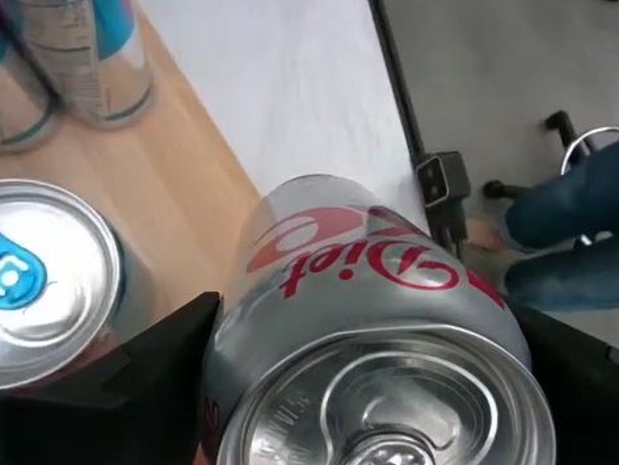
| true distance pixel column 395, row 269 to the silver Diet Coke can @ column 371, row 339 | 0.5 inches |
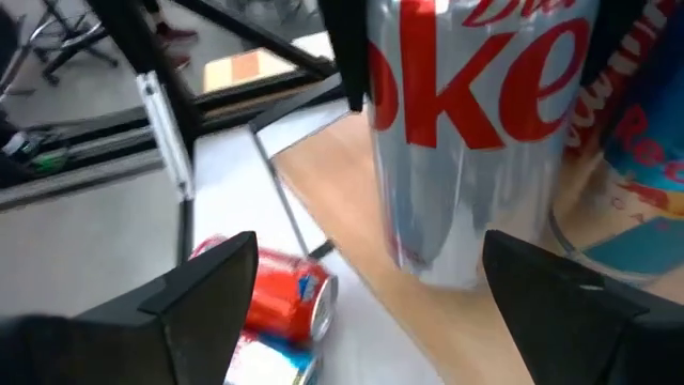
| true distance the red can @ column 284, row 299 to pixel column 184, row 367 | 8.0 inches |
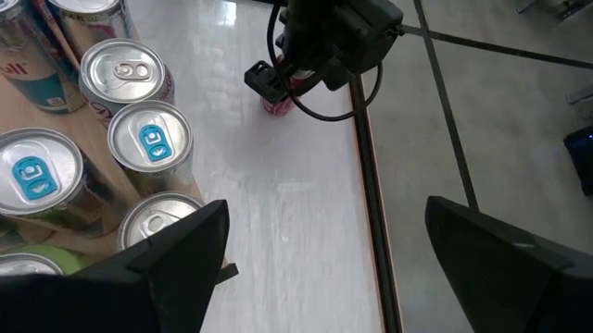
| true distance pixel column 518, row 67 to pixel column 437, row 101 | 40.4 inches |
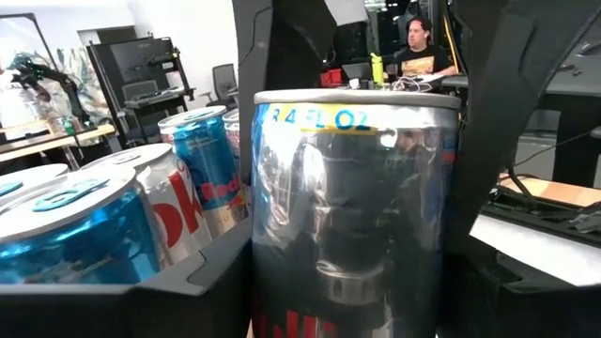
| true distance pixel column 208, row 259 to the silver can @ column 352, row 211 | 1.4 inches |
